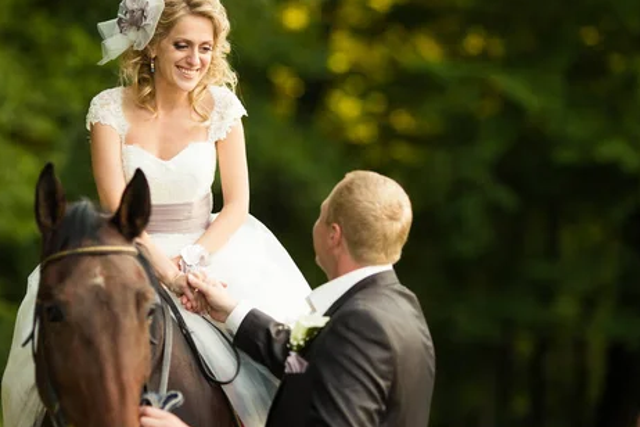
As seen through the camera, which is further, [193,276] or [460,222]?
[460,222]

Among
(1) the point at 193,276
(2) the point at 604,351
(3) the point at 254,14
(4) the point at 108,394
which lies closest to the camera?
(4) the point at 108,394

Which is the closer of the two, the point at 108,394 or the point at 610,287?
the point at 108,394

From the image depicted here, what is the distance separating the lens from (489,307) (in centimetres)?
5674

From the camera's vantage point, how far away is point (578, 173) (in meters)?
55.7

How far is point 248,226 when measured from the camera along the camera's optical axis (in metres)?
11.1

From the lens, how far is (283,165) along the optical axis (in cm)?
5176

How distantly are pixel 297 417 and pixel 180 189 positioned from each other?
2.55 m

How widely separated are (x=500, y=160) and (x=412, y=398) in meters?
49.1

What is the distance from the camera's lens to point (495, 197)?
178 ft

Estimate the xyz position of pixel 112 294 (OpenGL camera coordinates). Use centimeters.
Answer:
(-53, -21, -712)

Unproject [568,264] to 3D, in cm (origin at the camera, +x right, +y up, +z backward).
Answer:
(497, -101, -5572)

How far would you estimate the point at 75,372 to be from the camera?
698 cm

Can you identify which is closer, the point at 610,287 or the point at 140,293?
the point at 140,293

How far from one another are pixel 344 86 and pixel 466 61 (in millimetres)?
3045

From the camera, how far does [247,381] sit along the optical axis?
941cm

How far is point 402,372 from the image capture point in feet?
25.1

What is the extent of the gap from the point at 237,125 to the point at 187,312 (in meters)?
1.38

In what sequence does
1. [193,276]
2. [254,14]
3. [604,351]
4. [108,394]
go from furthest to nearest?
[604,351]
[254,14]
[193,276]
[108,394]

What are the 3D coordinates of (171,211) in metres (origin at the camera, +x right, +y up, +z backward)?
(-0.55, 0.01, -10.35)

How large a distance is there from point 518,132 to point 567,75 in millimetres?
1706

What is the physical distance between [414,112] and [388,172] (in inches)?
62.4

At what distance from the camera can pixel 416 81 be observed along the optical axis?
5621 cm
